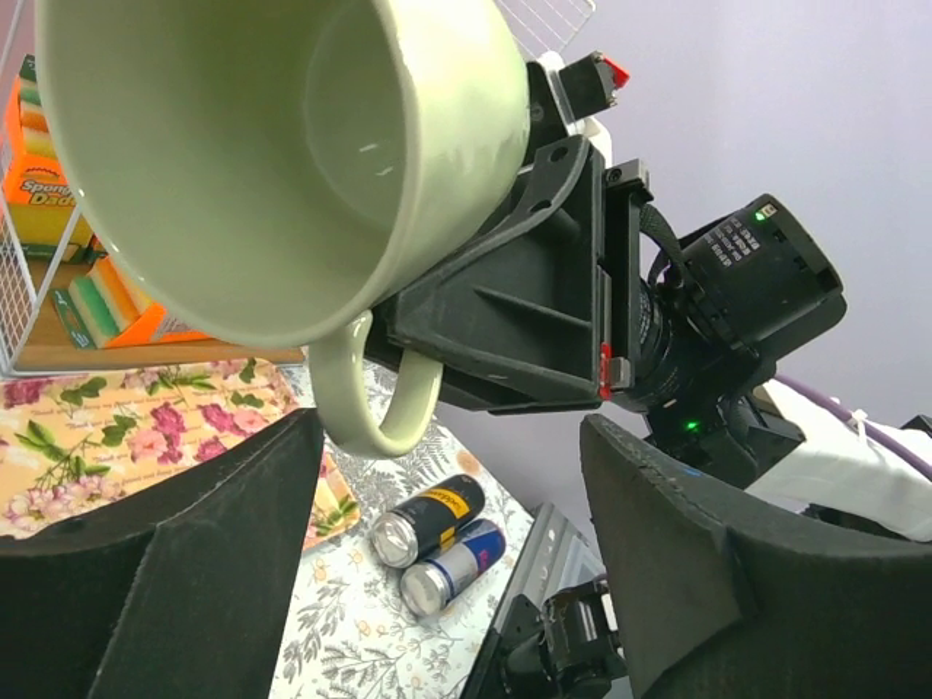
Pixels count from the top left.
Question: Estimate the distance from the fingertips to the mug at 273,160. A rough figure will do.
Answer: 8 cm.

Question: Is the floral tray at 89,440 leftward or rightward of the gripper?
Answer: Left.

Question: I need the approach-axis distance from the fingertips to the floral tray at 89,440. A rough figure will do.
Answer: 15 cm.

